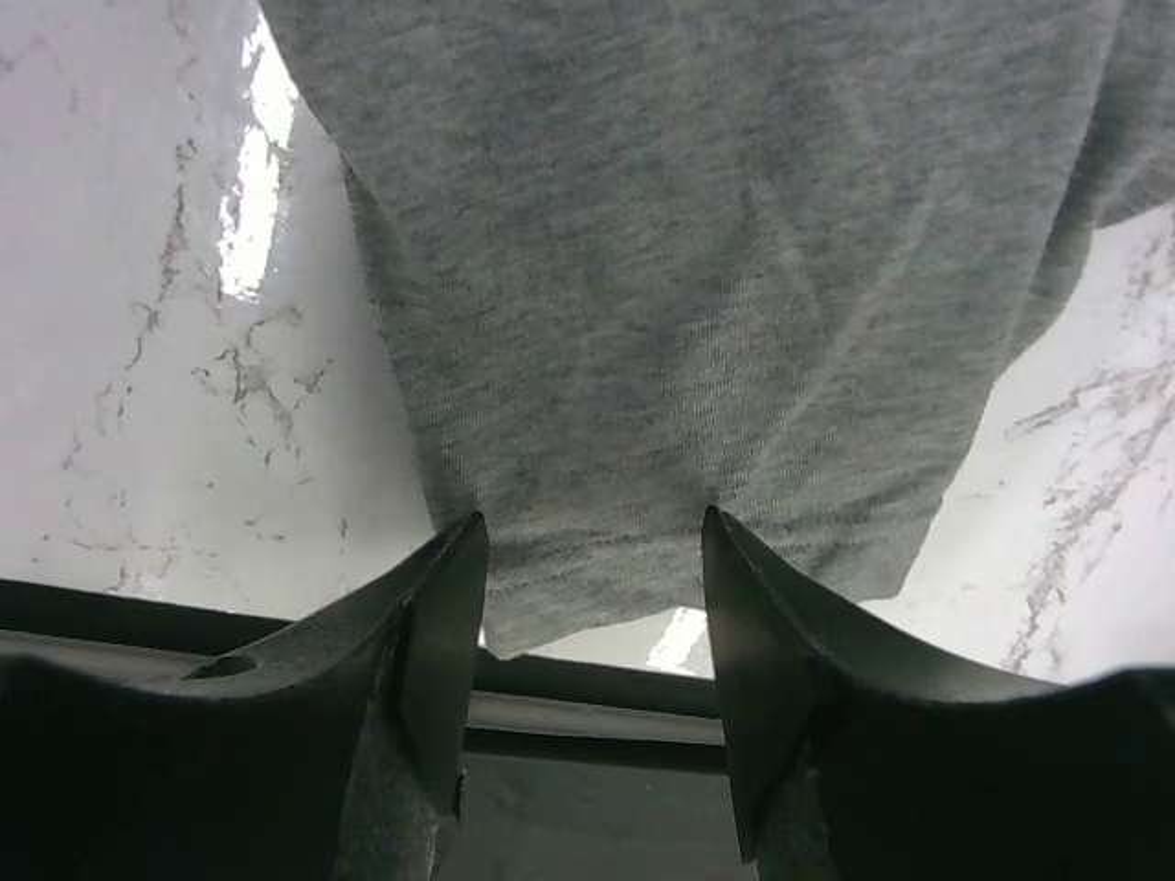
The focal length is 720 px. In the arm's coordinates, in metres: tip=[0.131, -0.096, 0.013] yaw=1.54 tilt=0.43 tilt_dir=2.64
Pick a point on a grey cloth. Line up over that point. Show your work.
Grey cloth: at (724, 252)
Spot straight below the gripper: (589, 533)
Gap right in the picture ~ 0.023 m
Gap up in the picture ~ 0.058 m
Picture right, in the arm's axes = (cos(yaw), sin(yaw)) = (cos(1.54), sin(1.54)) = (0.031, 1.000)
Picture up, in the arm's axes = (-sin(yaw), cos(yaw)) = (-1.000, 0.031)
Move = gap right * picture right + gap up * picture up = 0.023 * (0.031, 1.000) + 0.058 * (-1.000, 0.031) = (-0.057, 0.025) m
Goal = tip + move = (0.131, -0.096) + (-0.057, 0.025) = (0.074, -0.071) m
Distance to move = sqrt((-0.057)**2 + 0.025**2) = 0.062 m
Lined up before moving (within 0.02 m)? 0.062 >= 0.02, so no
